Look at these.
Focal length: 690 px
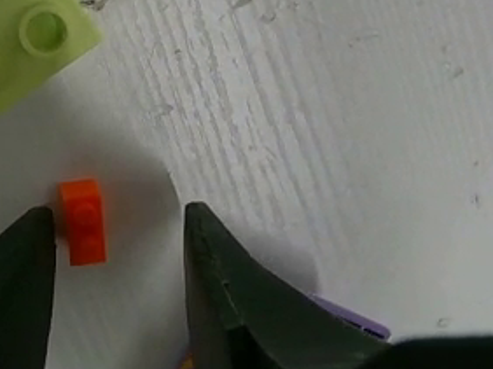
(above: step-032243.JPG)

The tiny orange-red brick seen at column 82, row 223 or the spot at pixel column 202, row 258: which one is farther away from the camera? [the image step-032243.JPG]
The tiny orange-red brick seen at column 82, row 223.

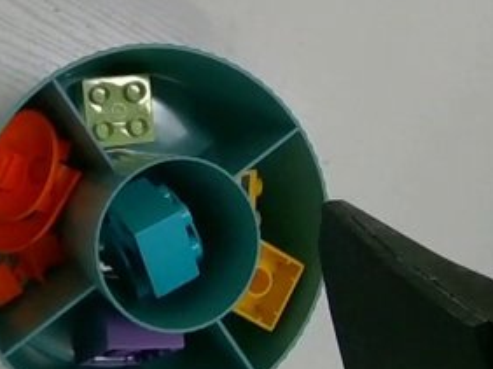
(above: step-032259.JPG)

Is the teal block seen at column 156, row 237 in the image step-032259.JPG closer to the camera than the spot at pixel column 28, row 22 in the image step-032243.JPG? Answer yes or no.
No.

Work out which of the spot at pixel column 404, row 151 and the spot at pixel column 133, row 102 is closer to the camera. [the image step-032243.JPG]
The spot at pixel column 133, row 102.

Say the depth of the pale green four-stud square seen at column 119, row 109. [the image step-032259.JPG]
30.6 centimeters.

